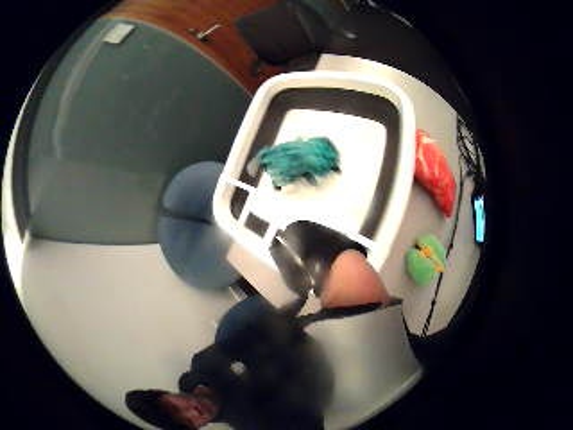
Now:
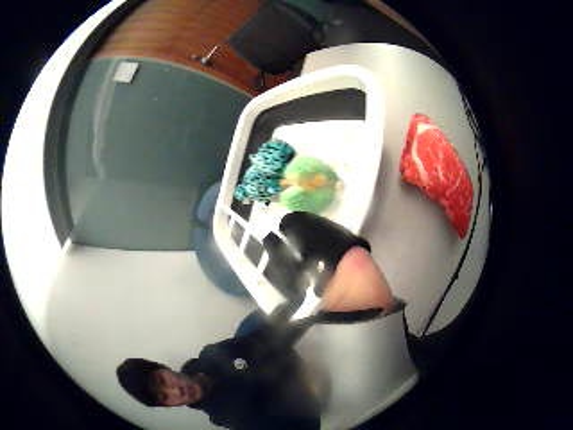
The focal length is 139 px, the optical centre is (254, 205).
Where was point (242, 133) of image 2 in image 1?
[249, 115]
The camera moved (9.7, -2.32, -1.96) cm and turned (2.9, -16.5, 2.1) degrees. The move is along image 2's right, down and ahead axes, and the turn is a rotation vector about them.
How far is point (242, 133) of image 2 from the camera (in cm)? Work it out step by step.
In image 1: (249, 115)
Lens distortion: too large to triangulate
Estimated depth ≈ 32.6 cm
